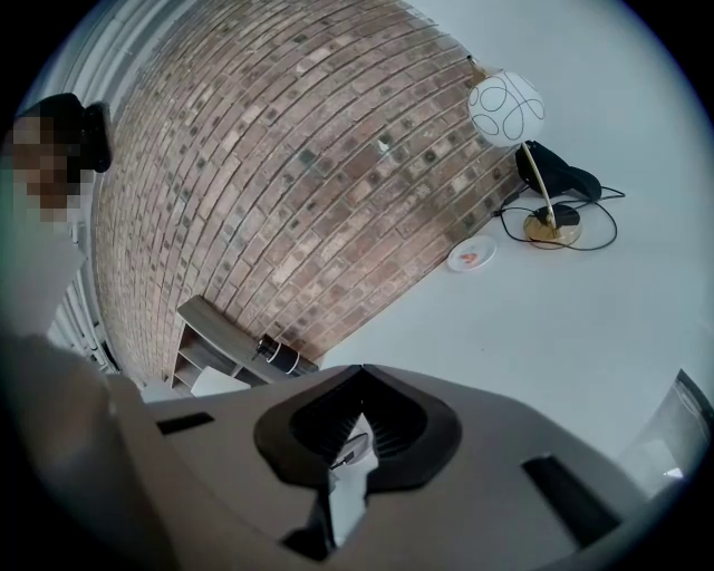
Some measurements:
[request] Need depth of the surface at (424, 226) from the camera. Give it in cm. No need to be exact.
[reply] 48 cm
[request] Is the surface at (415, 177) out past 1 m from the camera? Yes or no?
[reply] no
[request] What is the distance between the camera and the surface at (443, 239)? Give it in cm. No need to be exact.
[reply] 50 cm
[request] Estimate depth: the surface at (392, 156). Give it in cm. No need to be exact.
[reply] 40 cm
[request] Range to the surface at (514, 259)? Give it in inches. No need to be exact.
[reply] 13 in
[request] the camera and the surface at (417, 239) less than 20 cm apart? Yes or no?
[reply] no
